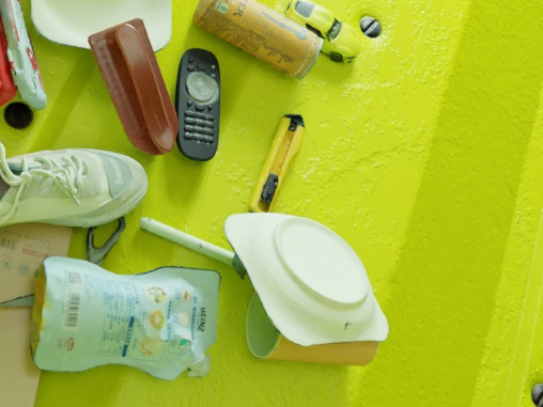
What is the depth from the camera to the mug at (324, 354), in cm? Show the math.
Opposite edges: (246, 314), (370, 361)
Real size across the line of sight ≈ 13.7 cm
Size in pixels = √((370 − 246)² + (361 − 314)²) = 133 px
Focal length ≈ 980 px
Depth = focal length × real size ÷ size in pixels = 980 × 13.7 ÷ 133 = 100.9 cm
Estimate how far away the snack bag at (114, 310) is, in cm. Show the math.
Opposite edges: (30, 312), (217, 327)
Real size across the line of sight ≈ 18.2 cm
Size in pixels = √((217 − 30)² + (327 − 312)²) = 188 px
Depth = focal length × real size ÷ size in pixels = 980 × 18.2 ÷ 188 = 94.9 cm
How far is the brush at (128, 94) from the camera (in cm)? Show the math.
Opposite edges: (112, 26), (163, 153)
Real size across the line of sight ≈ 14.4 cm
Size in pixels = √((163 − 112)² + (153 − 26)²) = 137 px
Depth = focal length × real size ÷ size in pixels = 980 × 14.4 ÷ 137 = 103.0 cm
